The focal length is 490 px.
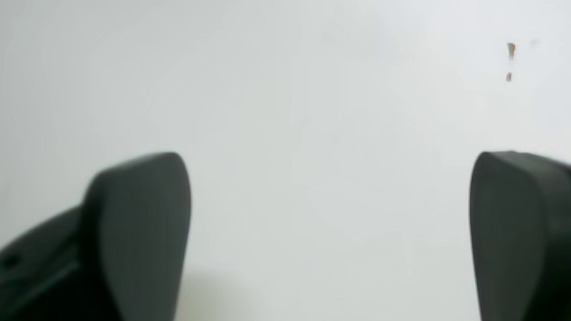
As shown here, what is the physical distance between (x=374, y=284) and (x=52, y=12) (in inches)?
10.62

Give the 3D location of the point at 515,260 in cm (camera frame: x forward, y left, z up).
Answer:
(7.8, -3.9, -1.7)

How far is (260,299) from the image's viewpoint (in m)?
0.203

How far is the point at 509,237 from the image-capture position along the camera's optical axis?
0.081m

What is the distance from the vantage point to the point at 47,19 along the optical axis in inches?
13.16

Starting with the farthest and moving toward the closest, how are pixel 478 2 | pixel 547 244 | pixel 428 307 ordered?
pixel 478 2, pixel 428 307, pixel 547 244

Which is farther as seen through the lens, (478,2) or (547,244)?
(478,2)

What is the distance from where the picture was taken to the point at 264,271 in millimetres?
208

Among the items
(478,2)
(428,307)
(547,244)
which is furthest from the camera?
(478,2)

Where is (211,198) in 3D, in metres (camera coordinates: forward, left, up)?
(0.234, 0.034, -0.019)

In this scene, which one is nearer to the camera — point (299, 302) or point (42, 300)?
point (42, 300)

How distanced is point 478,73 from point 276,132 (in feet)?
0.328

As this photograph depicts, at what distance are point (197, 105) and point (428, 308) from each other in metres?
0.156

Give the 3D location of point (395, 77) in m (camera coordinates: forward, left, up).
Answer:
(0.239, -0.054, 0.040)

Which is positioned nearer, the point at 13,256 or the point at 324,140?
the point at 13,256

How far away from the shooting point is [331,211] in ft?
0.701

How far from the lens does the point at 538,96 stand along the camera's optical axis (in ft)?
0.699

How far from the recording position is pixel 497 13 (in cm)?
24.2

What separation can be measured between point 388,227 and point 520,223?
0.127 metres

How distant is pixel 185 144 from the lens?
0.255 m

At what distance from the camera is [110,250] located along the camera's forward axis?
81mm

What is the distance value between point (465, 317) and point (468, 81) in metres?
0.111

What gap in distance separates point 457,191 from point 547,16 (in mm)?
104
